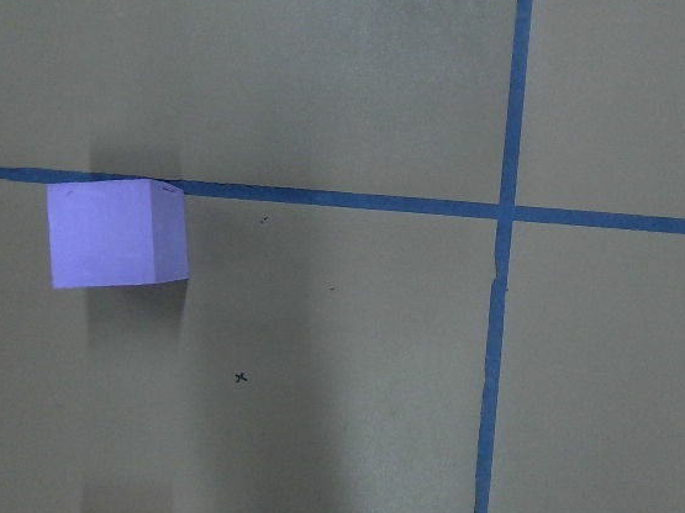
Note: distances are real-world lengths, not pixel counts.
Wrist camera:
Can you estimate how far the point at (191, 37) is from the point at (54, 79)?

approx. 0.097 meters

Depth to the point at (539, 8), please.

approx. 0.373 meters

What depth would a depth sensor at the camera report for the point at (191, 37)?

approx. 0.382 meters

Now find how far the point at (683, 58) is from the point at (539, 8).

approx. 0.100 meters

i need the depth for the point at (100, 292)

approx. 0.389 meters

Find the distance between the point at (262, 25) and the point at (597, 344).

approx. 0.309 meters

